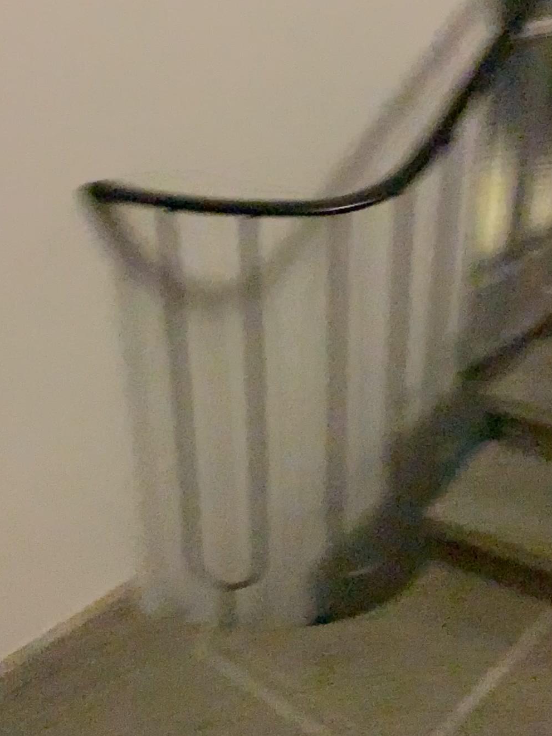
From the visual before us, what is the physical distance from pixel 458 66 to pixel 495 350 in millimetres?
781

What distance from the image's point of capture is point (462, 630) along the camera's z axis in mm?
1841

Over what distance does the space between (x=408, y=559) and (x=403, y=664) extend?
3.95ft

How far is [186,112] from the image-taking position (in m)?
1.67

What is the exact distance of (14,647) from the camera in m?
1.72

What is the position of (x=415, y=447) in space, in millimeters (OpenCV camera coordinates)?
(441, 248, 2774)

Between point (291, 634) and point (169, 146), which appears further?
point (291, 634)

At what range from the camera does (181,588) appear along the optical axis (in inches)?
82.1

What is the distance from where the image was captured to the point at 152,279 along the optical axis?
1.73 metres

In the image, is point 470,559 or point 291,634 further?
point 470,559

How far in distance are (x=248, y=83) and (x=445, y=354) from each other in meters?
1.32

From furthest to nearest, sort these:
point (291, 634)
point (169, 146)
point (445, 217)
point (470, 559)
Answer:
point (445, 217) > point (470, 559) > point (291, 634) > point (169, 146)

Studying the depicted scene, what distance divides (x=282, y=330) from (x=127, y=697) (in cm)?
87

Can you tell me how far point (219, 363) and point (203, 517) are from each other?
14.9 inches

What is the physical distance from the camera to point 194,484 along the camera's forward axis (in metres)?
2.01

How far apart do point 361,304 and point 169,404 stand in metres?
0.66

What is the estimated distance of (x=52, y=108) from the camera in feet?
4.77

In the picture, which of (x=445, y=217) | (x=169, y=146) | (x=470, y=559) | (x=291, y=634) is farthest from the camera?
(x=445, y=217)

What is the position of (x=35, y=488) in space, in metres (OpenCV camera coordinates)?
(-0.45, 0.22, 1.67)

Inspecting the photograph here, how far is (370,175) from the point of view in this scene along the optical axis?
2156 mm

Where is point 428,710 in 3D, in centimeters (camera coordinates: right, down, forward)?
(29, 65, 165)

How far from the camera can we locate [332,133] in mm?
2019
